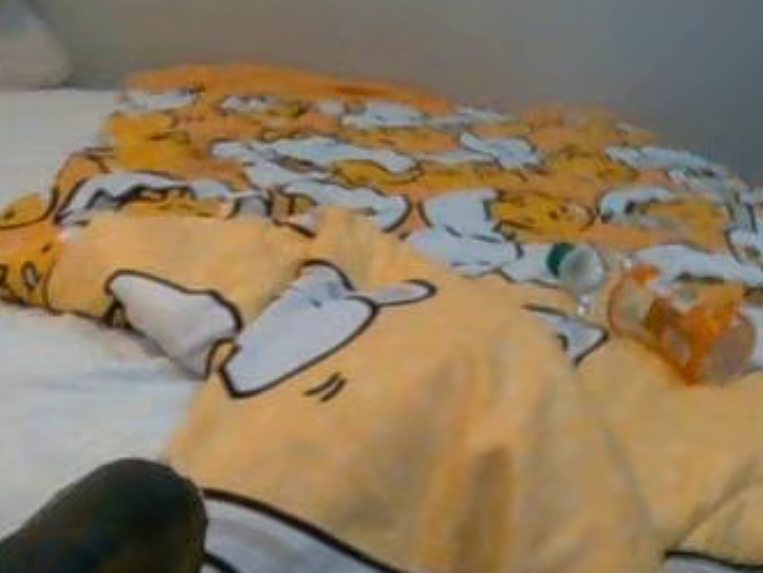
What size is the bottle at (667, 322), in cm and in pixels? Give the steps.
Physical size ≈ 10.5 cm
Endpoints: (608, 309), (754, 343)
Size in the image = sqrt((754 - 608)^2 + (343 - 309)^2) = 150 px
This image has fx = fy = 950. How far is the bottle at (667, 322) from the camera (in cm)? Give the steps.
Distance from the camera = focal length * physical size / size in the image = 950 * 10.5 / 150 = 66.5 cm
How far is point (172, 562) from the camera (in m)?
0.094
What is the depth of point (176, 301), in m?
0.601
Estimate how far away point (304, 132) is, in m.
1.211
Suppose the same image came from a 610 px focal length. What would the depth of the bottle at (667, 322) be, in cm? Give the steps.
Distance from the camera = focal length * physical size / size in the image = 610 * 10.5 / 150 = 42.7 cm
